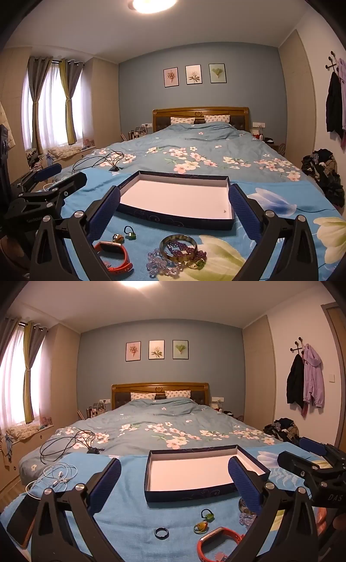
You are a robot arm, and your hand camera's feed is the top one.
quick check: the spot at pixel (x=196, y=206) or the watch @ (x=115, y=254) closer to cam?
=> the watch @ (x=115, y=254)
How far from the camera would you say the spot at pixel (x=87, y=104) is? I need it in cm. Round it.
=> 216 cm
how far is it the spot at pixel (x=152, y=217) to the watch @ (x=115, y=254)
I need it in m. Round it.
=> 0.11 m
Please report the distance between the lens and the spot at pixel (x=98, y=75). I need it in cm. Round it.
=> 213 cm
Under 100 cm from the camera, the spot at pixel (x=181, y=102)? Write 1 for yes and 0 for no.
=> 0
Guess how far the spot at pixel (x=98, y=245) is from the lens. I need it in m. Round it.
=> 0.16 m
